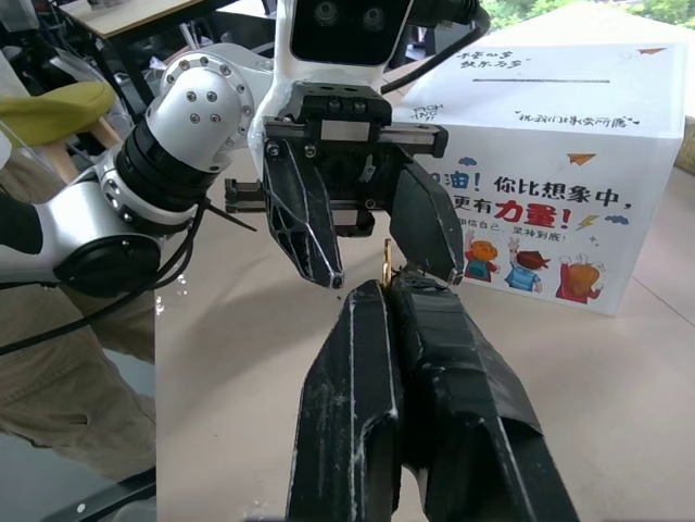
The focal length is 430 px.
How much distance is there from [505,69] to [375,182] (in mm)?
188

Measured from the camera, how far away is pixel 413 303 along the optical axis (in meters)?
0.076

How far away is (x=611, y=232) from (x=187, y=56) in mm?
268

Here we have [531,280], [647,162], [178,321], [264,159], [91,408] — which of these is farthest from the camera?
[91,408]

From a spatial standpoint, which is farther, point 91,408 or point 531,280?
point 91,408

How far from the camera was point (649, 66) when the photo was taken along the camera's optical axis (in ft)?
0.840

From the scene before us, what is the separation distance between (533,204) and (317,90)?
16.8 centimetres

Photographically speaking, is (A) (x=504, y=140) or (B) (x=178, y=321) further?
(B) (x=178, y=321)

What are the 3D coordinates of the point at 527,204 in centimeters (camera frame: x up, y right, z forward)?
(3.2, 12.0, 26.8)

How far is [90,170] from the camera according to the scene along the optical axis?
28.7cm

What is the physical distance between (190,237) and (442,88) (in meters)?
0.214

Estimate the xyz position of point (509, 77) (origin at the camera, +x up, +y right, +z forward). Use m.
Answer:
(0.122, 0.117, 0.289)

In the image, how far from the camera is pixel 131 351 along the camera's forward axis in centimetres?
82.4

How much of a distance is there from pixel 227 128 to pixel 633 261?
0.257m

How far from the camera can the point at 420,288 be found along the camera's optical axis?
82 mm

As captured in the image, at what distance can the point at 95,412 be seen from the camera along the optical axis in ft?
2.088

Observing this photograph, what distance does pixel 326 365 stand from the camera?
0.067 meters

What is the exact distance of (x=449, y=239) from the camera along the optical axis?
13.1 cm

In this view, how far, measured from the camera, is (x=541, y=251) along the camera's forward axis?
283mm

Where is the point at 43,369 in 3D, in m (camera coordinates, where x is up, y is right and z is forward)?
(-0.150, -0.387, 0.547)

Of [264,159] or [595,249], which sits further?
[595,249]

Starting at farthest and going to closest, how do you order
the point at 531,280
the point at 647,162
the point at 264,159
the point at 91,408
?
the point at 91,408 > the point at 531,280 > the point at 647,162 > the point at 264,159

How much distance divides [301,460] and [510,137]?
0.794 ft
